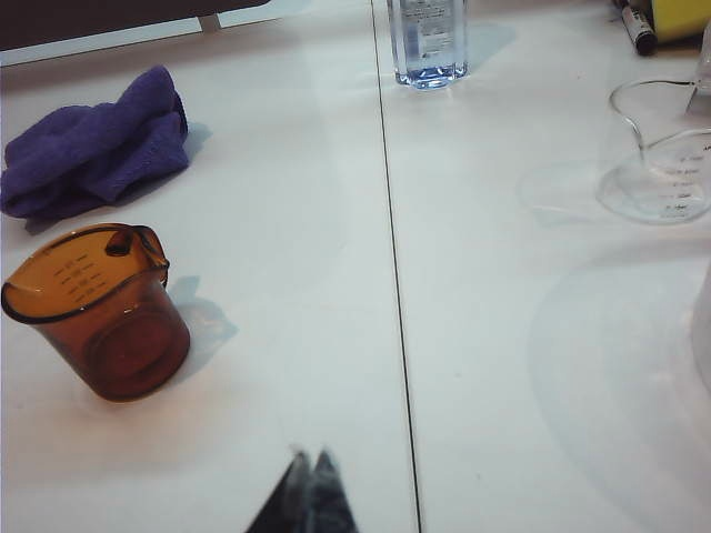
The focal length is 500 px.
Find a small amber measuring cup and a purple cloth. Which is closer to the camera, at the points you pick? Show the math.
Small amber measuring cup: at (90, 289), depth ≈ 23.7 cm
Purple cloth: at (78, 160), depth ≈ 33.9 cm
Compare the depths: 23.7 < 33.9
Closer: small amber measuring cup
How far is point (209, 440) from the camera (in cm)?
21.2
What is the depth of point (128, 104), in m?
0.35
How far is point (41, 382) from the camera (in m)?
0.25
